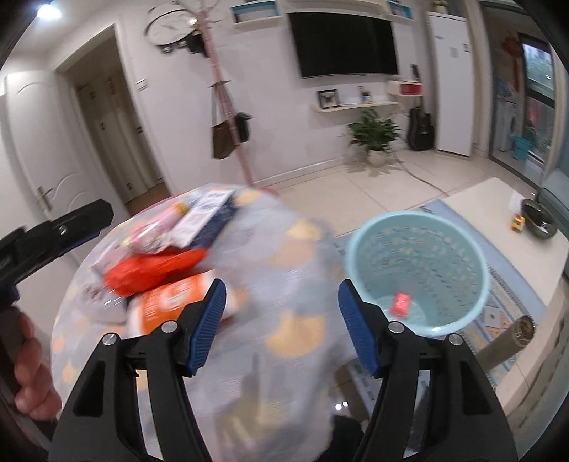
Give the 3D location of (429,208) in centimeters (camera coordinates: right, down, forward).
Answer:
(61.2, -9.4, 77.3)

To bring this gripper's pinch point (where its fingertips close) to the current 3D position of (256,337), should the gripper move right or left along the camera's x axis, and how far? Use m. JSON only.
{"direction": "left", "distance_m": 0.029}

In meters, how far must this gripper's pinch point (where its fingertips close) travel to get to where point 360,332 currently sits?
0.059

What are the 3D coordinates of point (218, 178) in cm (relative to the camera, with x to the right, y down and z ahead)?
(-58.7, -47.3, 186.8)

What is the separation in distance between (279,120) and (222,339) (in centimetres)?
184.6

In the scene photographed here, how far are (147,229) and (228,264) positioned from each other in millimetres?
157

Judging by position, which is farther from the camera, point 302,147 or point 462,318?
point 302,147

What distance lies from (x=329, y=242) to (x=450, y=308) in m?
0.328

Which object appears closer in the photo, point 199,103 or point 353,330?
point 353,330

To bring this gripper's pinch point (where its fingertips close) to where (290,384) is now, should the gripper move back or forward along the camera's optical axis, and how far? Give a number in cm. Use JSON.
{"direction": "forward", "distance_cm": 2.8}

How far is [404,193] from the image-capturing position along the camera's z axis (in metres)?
1.549

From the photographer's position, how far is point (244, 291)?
0.247 meters

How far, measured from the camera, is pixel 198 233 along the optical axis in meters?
0.287

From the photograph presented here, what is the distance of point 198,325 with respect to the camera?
0.077 meters

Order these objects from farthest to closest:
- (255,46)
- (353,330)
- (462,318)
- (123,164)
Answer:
(123,164) → (255,46) → (462,318) → (353,330)

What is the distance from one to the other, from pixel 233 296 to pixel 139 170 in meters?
3.464

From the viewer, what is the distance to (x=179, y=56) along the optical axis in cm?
114.7

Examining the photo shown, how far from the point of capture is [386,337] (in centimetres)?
6.7

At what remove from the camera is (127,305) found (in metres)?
0.209

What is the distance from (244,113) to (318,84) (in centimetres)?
69.8

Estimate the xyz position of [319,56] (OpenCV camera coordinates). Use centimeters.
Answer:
(29.5, -145.1, 137.8)

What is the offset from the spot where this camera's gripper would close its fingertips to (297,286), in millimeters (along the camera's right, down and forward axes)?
(14, 25, 107)

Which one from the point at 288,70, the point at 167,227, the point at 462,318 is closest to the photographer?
the point at 462,318

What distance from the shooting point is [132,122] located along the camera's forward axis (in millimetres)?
2455

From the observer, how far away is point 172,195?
1840 millimetres

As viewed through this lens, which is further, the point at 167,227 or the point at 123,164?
the point at 123,164

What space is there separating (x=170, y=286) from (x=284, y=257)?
0.461 ft
